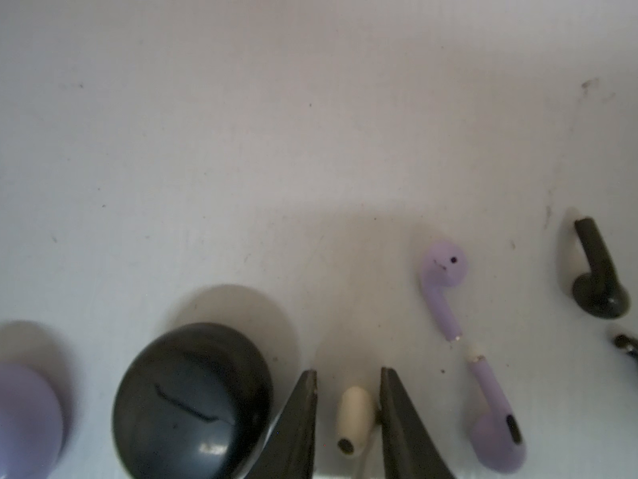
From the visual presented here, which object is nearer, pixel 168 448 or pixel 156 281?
pixel 168 448

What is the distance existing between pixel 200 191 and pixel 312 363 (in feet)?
0.249

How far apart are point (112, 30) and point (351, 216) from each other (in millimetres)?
128

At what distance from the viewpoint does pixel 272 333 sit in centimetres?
10.4

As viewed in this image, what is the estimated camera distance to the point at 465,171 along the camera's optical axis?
0.098 metres

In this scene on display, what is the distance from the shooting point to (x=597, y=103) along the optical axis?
9.3 cm

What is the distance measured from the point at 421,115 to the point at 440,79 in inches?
0.64

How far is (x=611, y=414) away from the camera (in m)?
0.085

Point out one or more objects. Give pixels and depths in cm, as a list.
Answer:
- white earbud [355,414]: 9.4 cm

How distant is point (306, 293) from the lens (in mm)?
103

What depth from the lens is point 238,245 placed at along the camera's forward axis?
10.8 cm

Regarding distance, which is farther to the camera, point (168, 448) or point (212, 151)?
point (212, 151)

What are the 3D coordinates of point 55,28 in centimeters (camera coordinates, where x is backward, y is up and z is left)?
(-12.7, 8.5, 11.2)

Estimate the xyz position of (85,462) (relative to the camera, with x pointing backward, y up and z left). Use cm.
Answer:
(-11.0, -7.6, 8.4)

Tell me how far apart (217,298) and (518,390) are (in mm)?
115

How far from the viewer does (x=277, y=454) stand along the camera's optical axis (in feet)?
0.213

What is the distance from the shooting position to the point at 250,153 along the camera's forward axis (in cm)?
11.0
